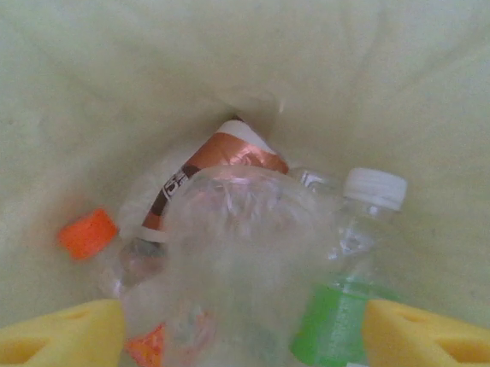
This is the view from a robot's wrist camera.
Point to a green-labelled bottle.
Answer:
336,329
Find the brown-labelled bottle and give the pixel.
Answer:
230,153
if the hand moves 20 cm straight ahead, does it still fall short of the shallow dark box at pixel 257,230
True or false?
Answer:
I can't see the shallow dark box here.
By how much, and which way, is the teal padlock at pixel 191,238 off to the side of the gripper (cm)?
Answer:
I don't see a teal padlock.
